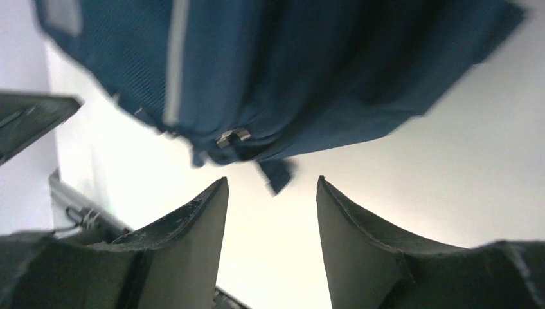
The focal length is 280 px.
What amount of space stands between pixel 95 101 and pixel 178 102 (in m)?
0.364

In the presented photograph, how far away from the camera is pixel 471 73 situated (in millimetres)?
153

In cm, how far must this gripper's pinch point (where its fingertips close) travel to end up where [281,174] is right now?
8.8

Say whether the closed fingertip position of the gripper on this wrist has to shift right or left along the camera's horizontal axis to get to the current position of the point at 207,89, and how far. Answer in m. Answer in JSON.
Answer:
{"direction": "left", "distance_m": 0.036}

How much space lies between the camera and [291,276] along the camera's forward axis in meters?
0.257

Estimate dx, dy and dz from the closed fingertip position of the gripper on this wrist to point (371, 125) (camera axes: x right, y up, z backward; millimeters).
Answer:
(57, 34, -9)

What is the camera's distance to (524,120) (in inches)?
5.65

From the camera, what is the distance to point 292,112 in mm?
160

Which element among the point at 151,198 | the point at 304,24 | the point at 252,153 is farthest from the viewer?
the point at 151,198

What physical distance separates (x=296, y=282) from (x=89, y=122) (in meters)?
0.441

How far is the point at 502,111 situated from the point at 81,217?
2.122 feet

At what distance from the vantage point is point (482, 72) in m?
0.150

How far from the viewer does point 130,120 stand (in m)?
0.387

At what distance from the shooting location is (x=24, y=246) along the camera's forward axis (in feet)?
0.108

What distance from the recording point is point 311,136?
0.163 metres

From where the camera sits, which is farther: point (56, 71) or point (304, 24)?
point (56, 71)

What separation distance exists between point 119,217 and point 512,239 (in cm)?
50.0

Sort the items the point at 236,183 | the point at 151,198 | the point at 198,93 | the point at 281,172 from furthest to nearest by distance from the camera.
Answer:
the point at 151,198 > the point at 236,183 > the point at 281,172 > the point at 198,93

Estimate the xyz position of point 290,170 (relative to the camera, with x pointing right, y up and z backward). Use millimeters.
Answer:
(13, -14, -238)

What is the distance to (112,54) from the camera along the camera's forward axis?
197mm

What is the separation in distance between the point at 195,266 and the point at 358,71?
0.112m

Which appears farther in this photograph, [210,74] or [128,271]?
[210,74]

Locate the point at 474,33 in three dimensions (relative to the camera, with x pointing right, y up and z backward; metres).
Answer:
(0.087, 0.053, -0.119)

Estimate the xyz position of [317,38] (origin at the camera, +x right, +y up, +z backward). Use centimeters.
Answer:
(2.1, 5.6, -13.5)

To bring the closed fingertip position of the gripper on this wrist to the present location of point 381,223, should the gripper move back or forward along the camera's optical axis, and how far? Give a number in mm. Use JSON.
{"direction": "back", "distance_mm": 60}

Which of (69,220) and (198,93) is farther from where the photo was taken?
(69,220)

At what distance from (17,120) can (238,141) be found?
0.194 meters
